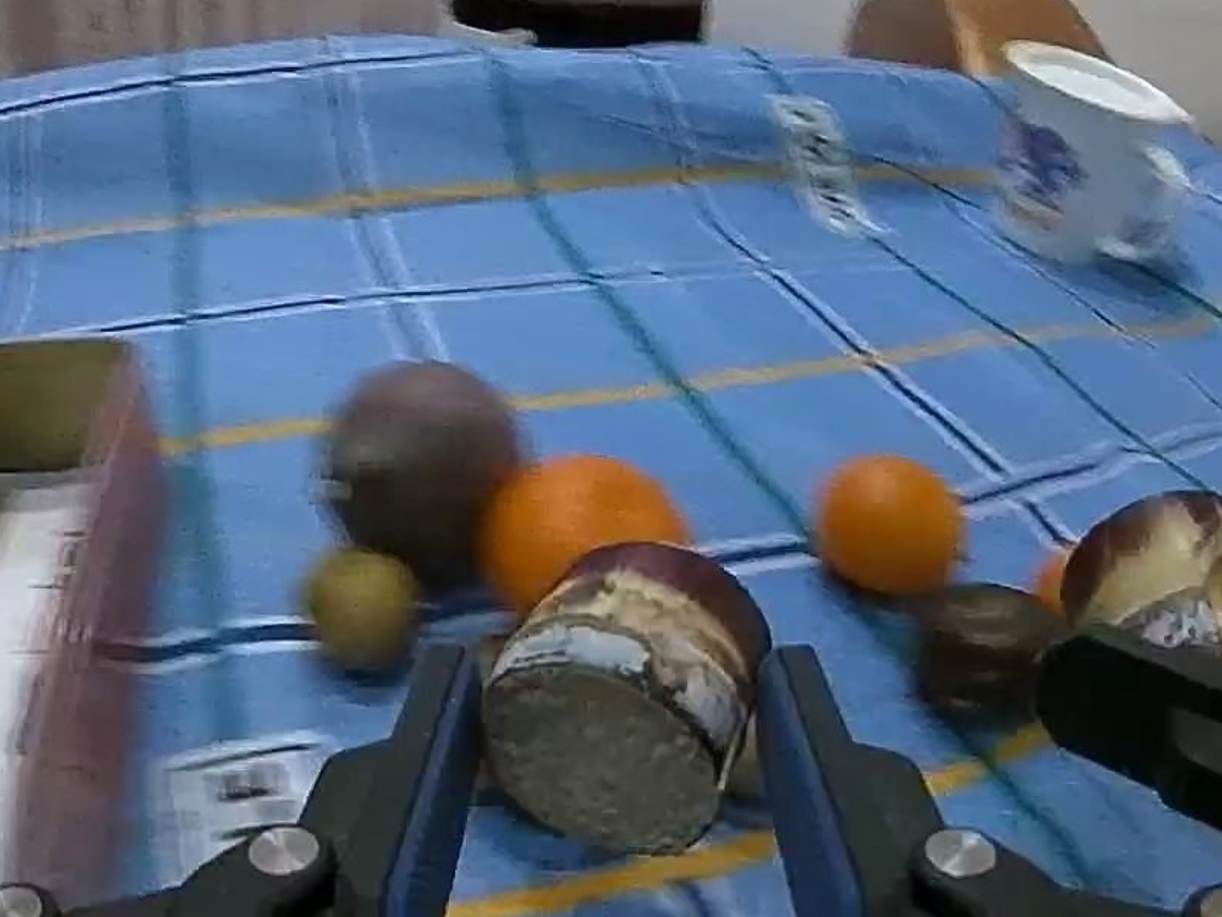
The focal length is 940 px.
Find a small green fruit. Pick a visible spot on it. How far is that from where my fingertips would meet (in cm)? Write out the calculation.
Where the fingertips would meet: at (608, 676), depth ≈ 13.1 cm
Small green fruit: at (362, 599), depth ≈ 19.2 cm
Forward = object depth - fingertip depth = 19.2 - 13.1 = 6.1 cm
Right of the fingertips ≈ -5.2 cm
Down from the fingertips ≈ 0.1 cm
Straight-line distance = sqrt(forward^2 + right^2 + down^2) = sqrt(6.1^2 + (-5.2)^2 + 0.1^2) = 8.0 cm
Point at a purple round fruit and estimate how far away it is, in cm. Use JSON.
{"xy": [423, 465], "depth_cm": 20.3}
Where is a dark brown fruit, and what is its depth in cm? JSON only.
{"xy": [982, 641], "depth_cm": 19.3}
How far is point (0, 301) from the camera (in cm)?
31.6
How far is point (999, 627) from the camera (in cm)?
19.5
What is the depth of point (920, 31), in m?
1.471
